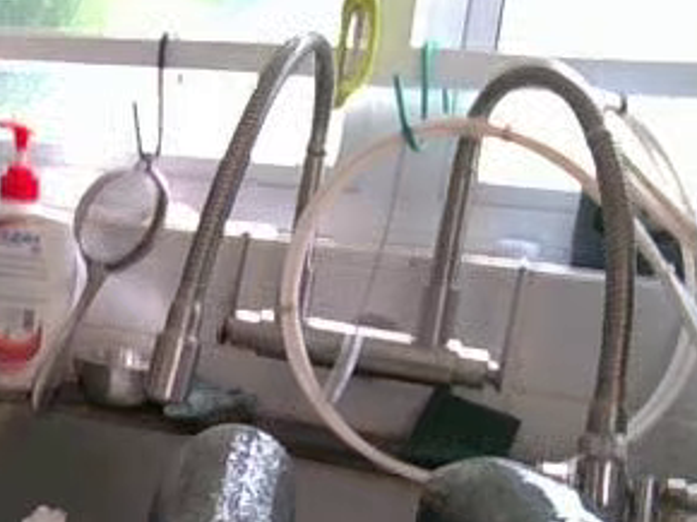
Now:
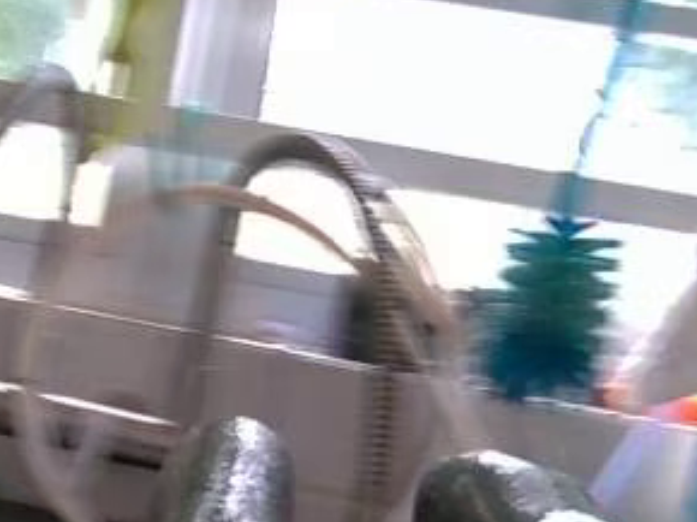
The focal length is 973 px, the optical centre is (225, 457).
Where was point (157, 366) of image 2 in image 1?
[408, 289]
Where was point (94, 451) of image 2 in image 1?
[351, 368]
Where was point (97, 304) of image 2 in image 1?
[350, 237]
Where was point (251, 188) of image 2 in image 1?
[491, 119]
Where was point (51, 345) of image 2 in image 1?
[311, 275]
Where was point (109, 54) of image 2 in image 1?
[354, 4]
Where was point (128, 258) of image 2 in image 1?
[379, 192]
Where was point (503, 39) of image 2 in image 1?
out of view
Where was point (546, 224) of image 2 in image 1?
out of view
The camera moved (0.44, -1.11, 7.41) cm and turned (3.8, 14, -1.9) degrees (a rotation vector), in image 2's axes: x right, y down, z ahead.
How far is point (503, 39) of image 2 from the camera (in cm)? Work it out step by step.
Match in image 1: out of view, so can't triangulate
Depth by eye ≈ 59.3 cm
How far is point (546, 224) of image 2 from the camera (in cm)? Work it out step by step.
Match in image 1: out of view, so can't triangulate
Depth by eye ≈ 43.1 cm
